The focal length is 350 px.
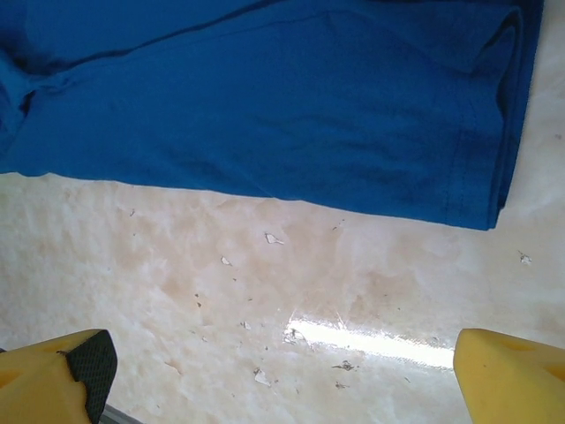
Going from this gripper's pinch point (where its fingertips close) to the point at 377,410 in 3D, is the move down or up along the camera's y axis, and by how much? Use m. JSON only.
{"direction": "down", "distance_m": 0.091}

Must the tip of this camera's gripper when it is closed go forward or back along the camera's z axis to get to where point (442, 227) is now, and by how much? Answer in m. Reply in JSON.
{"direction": "forward", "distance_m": 0.095}

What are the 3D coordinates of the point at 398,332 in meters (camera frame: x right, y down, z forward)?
(0.070, 0.071, 0.209)

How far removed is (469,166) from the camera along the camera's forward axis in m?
0.176

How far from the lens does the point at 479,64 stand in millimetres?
167

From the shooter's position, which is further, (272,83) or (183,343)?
(183,343)

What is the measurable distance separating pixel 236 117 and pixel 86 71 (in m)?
0.180

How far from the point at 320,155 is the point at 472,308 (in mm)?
123

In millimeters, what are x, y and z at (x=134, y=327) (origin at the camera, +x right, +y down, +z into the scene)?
(-158, 119, 369)

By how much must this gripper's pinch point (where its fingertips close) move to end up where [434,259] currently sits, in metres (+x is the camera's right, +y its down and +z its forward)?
(0.084, -0.011, 0.099)

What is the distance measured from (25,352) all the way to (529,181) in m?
0.202

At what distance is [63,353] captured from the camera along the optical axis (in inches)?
3.00

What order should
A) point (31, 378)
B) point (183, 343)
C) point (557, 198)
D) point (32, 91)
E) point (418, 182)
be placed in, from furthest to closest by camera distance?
1. point (32, 91)
2. point (183, 343)
3. point (418, 182)
4. point (557, 198)
5. point (31, 378)

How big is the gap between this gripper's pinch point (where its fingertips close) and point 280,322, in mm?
171

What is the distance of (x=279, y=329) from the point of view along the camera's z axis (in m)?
0.260

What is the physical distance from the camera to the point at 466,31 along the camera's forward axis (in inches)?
6.62

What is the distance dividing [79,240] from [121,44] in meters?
0.233

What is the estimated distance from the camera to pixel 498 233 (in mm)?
174

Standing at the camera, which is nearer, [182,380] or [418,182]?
[418,182]

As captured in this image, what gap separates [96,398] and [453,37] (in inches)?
8.15

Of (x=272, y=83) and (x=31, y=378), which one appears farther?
(x=272, y=83)

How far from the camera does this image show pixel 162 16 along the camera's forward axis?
0.273m

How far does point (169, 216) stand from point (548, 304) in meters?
0.276

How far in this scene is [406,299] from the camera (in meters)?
0.204

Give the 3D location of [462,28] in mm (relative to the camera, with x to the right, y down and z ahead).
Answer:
(88, -92, 169)

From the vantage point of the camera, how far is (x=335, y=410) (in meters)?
0.241

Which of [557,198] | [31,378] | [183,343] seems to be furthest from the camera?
[183,343]
